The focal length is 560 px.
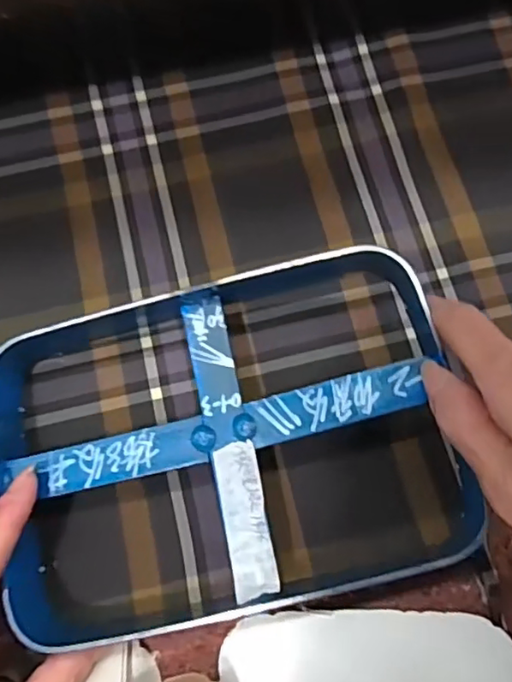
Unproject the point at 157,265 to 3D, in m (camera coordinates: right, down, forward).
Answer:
(-0.054, -0.042, 0.304)

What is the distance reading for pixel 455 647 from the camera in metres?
0.25

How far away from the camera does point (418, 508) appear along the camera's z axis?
27.5 centimetres

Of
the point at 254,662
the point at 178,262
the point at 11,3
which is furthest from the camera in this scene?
the point at 178,262

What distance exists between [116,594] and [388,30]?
346 millimetres

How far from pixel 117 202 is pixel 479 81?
227 mm

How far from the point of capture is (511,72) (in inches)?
13.01

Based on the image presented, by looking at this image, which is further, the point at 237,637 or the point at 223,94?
the point at 223,94

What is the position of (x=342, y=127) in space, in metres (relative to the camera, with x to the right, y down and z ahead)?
(0.050, -0.126, 0.322)

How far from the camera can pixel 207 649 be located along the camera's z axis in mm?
271

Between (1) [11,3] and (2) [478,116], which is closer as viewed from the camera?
(1) [11,3]

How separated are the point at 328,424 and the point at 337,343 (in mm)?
62

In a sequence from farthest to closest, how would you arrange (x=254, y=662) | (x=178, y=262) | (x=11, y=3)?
(x=178, y=262) > (x=254, y=662) > (x=11, y=3)

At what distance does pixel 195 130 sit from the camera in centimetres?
32.1

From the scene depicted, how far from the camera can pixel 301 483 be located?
0.940ft

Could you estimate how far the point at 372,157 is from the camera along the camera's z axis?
31.8 cm

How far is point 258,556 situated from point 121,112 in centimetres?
25.1

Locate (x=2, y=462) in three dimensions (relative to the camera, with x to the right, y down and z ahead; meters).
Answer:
(-0.115, 0.054, 0.257)

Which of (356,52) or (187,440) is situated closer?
(187,440)

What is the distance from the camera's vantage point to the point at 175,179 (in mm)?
317

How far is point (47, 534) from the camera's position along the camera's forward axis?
0.922 feet

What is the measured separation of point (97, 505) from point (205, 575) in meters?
0.06

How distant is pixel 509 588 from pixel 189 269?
22.2 cm
